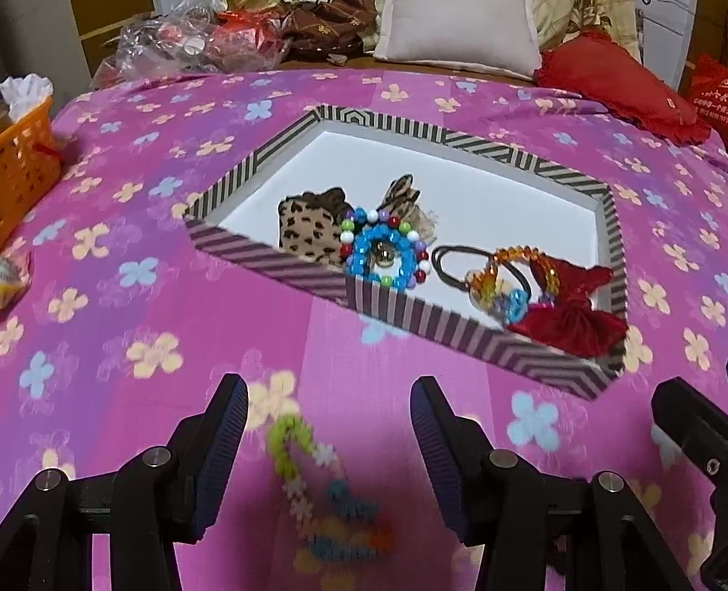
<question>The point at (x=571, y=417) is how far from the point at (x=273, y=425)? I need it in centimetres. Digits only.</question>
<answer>18.2</answer>
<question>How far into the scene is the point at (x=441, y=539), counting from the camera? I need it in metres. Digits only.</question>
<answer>0.165</answer>
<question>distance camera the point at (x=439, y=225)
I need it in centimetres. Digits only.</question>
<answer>31.5</answer>
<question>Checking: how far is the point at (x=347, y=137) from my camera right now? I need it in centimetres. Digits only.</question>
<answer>41.0</answer>
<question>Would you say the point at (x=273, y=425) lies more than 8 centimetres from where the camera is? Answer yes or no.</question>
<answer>yes</answer>
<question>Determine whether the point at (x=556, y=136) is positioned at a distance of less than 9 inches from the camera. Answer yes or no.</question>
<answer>no</answer>
